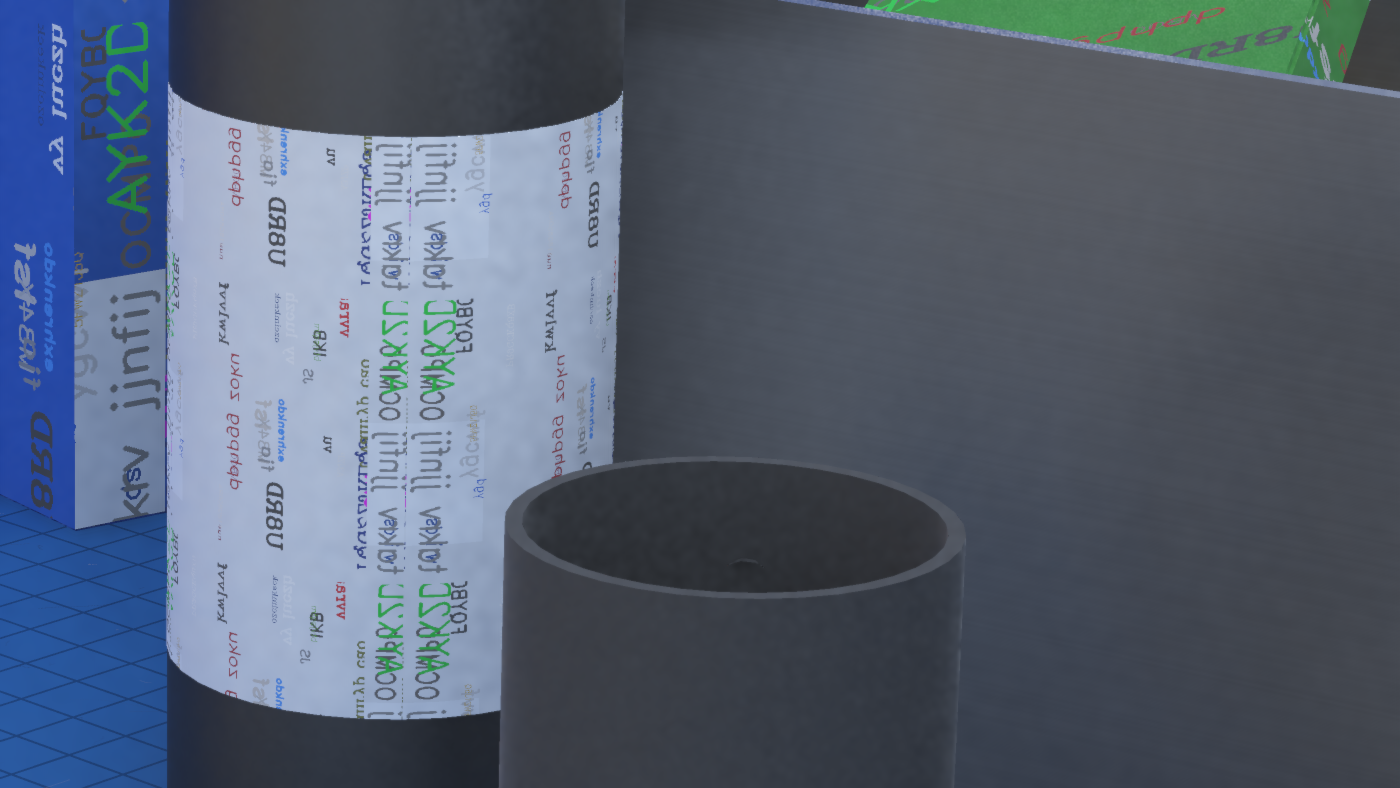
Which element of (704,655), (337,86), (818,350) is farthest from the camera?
(818,350)

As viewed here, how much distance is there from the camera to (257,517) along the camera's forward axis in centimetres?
100.0

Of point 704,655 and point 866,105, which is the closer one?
point 704,655

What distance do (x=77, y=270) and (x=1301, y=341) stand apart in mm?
350

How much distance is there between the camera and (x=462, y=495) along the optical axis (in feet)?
3.264

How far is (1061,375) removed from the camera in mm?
1013

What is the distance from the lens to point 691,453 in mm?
1063

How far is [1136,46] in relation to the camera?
112.2 cm

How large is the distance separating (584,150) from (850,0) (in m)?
0.333

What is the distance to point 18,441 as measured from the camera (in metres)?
1.251

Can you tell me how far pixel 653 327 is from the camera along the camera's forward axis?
1.061 meters

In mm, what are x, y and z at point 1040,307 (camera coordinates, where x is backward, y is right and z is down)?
(-1012, 66, -17)

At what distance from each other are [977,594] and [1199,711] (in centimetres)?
5.2

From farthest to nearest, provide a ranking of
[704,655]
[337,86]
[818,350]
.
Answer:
1. [818,350]
2. [337,86]
3. [704,655]

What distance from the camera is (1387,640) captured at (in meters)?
0.989

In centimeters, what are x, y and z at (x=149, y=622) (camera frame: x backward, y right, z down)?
(-117.6, -12.4, 5.1)

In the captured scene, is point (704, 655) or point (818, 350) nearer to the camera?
point (704, 655)

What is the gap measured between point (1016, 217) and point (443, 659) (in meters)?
0.140

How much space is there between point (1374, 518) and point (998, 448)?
8.0cm

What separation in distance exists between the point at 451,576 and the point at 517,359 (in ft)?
0.144

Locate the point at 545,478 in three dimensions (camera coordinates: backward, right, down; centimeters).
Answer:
(-100.4, -3.0, 1.6)

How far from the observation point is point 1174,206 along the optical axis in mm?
992
